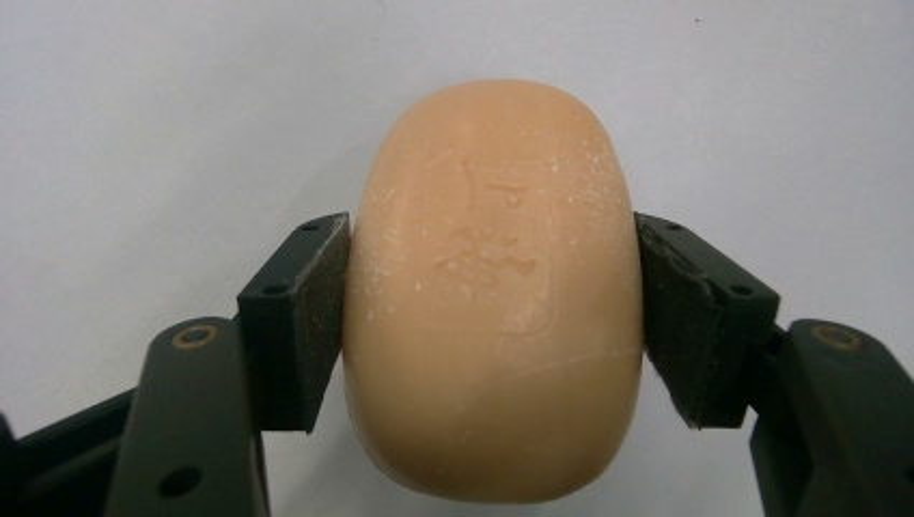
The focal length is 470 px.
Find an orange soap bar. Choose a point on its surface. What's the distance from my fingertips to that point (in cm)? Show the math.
Where the fingertips would meet: at (477, 238), depth ≈ 10.8 cm
Orange soap bar: at (492, 326), depth ≈ 7.6 cm
Ahead = object depth − fingertip depth = 7.6 − 10.8 = -3.2 cm
Right of the fingertips ≈ 0.1 cm
Down from the fingertips ≈ 1.6 cm
Distance = √(ahead² + right² + down²) = √((-3.2)² + 0.1² + 1.6²) = 3.6 cm
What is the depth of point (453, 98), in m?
0.10
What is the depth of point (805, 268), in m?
0.14
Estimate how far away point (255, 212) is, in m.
0.14
